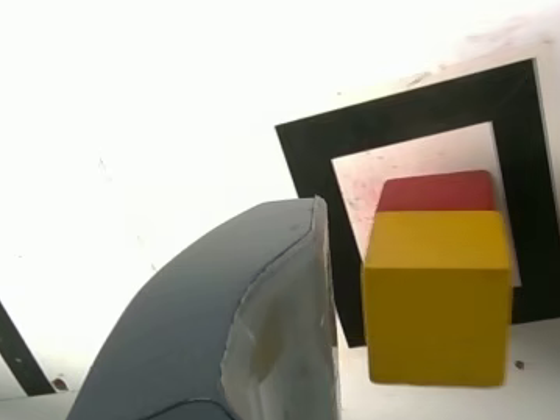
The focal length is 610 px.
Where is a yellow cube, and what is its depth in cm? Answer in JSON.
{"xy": [437, 272], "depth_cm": 16.6}
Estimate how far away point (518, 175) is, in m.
0.23
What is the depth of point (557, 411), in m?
0.27
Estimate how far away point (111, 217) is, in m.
0.27
